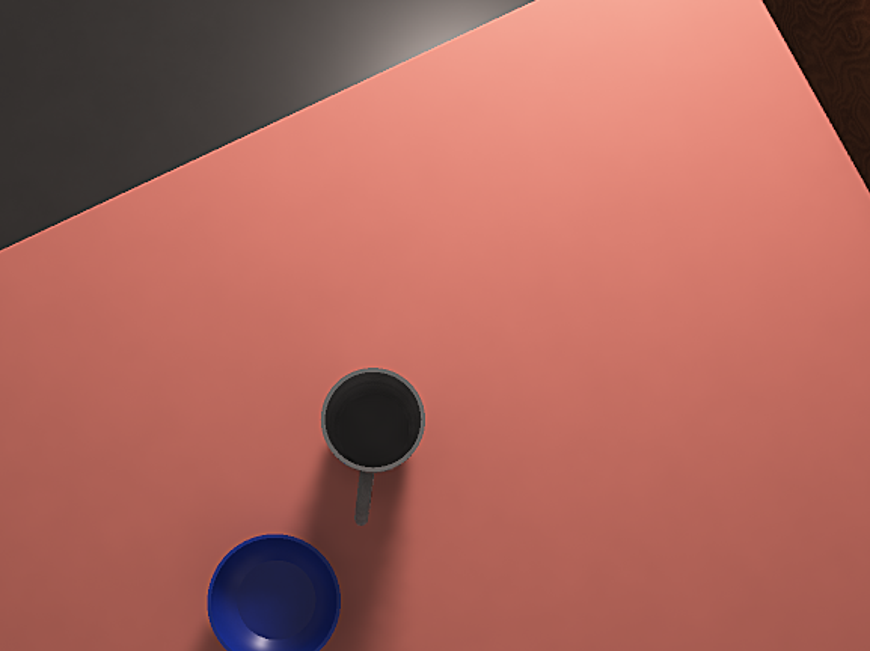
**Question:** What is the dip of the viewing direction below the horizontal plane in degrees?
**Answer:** roughly 80 degrees

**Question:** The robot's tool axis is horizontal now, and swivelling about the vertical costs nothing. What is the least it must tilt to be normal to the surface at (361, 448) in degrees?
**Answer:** roughly 90 degrees

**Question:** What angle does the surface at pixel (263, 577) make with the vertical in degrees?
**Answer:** roughly 90 degrees

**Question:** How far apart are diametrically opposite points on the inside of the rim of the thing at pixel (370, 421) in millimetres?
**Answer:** roughly 68 millimetres

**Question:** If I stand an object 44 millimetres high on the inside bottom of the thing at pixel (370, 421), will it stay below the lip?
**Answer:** yes

